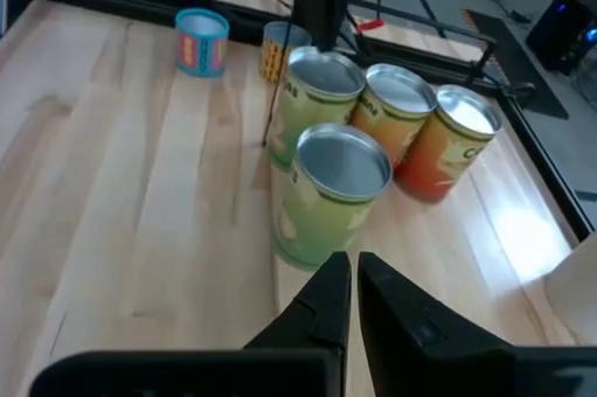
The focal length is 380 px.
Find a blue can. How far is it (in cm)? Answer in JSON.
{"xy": [201, 23], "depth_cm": 46.5}
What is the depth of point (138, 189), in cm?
35.8
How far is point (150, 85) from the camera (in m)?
0.450
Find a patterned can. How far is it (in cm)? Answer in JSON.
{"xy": [463, 124], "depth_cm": 32.8}
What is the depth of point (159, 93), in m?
0.446
